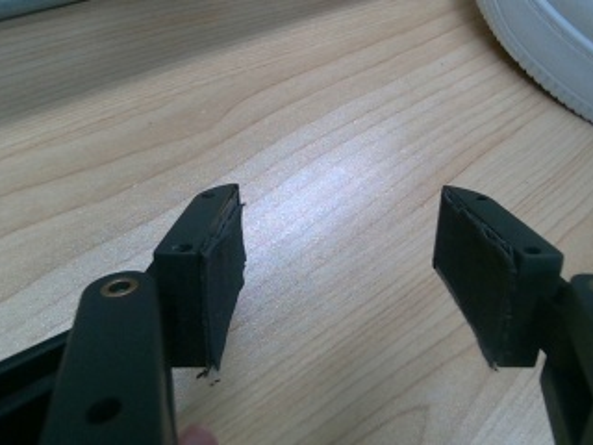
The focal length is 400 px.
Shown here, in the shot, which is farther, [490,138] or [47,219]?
[490,138]

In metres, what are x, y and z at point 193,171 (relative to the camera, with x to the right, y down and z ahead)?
(-0.036, -0.018, 0.144)

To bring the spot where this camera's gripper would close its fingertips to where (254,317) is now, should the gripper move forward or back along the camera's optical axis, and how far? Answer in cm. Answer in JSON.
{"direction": "forward", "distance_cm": 1.9}

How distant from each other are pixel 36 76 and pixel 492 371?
0.624 ft

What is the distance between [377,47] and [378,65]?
0.040ft

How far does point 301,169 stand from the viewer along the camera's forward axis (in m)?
0.153

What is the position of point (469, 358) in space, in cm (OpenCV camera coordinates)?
(5.9, 4.7, 13.4)

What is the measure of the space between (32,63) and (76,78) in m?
0.016

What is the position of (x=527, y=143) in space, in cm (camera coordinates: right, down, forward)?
(11.0, -3.7, 18.5)

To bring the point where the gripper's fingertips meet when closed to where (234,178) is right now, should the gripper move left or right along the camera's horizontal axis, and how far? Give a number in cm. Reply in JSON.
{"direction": "left", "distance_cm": 3.2}

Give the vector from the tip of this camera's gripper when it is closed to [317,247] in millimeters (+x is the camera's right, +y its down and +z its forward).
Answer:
(-2, 13, 34)

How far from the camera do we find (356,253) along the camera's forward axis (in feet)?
0.469

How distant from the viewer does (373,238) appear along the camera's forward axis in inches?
5.79

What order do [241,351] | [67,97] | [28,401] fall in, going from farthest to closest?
1. [67,97]
2. [241,351]
3. [28,401]

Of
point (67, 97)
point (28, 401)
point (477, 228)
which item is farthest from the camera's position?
point (67, 97)

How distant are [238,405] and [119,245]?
60 millimetres

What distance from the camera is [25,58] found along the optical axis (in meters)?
0.149

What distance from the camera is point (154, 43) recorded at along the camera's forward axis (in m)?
0.164

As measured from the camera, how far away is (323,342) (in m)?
0.127

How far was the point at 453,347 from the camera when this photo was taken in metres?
0.135

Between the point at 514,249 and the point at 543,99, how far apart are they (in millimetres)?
169

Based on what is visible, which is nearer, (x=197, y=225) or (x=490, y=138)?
(x=197, y=225)

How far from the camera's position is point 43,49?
0.152 metres

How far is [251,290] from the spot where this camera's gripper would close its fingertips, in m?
0.042

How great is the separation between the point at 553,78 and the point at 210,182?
184 mm

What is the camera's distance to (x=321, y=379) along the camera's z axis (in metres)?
0.122

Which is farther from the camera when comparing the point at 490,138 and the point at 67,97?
the point at 490,138
